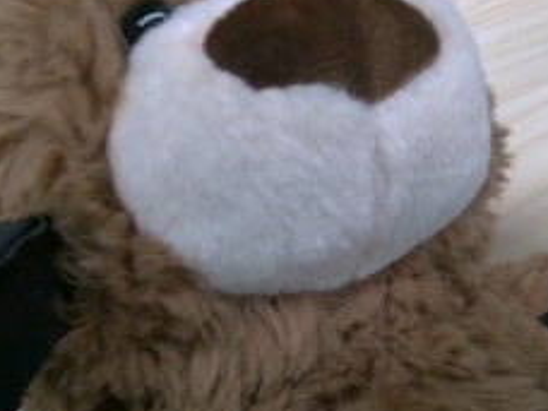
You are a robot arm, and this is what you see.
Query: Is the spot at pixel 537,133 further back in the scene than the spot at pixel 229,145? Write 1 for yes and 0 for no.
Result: 1
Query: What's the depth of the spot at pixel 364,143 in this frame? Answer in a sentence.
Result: The estimated depth of the spot at pixel 364,143 from the camera is 96 millimetres.
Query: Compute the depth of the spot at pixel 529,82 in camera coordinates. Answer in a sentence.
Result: Relative to the camera, the spot at pixel 529,82 sits at a depth of 206 millimetres.
